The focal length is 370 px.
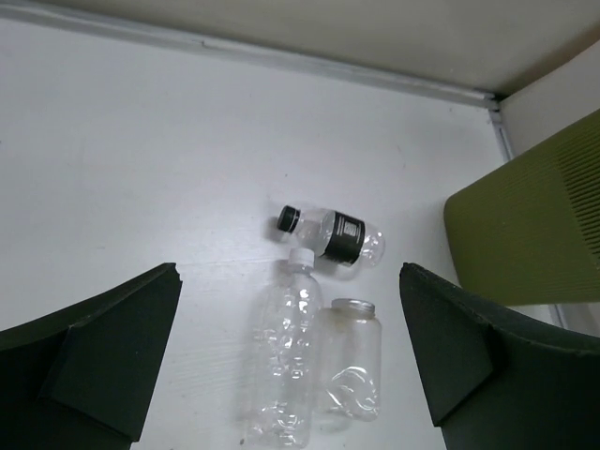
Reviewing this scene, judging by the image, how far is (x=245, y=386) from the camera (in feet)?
1.31

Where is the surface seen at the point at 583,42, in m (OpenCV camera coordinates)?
(0.522, -0.349, 0.676)

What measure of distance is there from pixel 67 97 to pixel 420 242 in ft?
1.65

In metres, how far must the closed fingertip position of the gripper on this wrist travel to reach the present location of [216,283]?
0.29

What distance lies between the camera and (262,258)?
0.45 meters

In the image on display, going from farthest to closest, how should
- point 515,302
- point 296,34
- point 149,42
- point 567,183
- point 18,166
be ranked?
point 296,34 > point 515,302 > point 149,42 > point 567,183 > point 18,166

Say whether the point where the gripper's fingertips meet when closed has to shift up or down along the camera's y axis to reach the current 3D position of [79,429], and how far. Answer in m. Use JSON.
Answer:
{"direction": "down", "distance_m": 0.030}

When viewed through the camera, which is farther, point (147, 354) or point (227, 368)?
point (227, 368)

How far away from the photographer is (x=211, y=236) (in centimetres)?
43.4

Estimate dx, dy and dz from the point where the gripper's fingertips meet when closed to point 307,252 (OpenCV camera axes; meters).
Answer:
(0.011, 0.010, 0.284)

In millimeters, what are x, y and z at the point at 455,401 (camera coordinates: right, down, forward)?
(41, 46, 97)

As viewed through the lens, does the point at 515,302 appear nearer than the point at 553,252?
No

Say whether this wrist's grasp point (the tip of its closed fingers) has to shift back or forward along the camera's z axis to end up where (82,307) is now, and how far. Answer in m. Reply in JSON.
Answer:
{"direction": "back", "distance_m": 0.050}

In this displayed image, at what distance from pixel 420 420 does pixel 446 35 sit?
1.975 ft

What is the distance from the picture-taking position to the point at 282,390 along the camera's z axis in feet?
1.36

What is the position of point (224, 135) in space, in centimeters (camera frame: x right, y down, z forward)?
(-10.3, -12.4, 48.1)

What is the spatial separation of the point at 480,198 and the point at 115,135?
49.5cm

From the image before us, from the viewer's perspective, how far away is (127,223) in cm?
39.9

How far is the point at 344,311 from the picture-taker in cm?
41.7

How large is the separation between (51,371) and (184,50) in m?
0.52

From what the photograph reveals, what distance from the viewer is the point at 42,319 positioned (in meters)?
0.09

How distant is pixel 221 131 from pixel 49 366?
0.44 metres

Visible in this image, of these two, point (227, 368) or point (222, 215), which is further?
point (222, 215)

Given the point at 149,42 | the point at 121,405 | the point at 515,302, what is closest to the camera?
the point at 121,405

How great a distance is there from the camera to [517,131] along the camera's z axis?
757 millimetres

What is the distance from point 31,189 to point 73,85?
135 millimetres

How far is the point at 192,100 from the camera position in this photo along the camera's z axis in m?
0.48
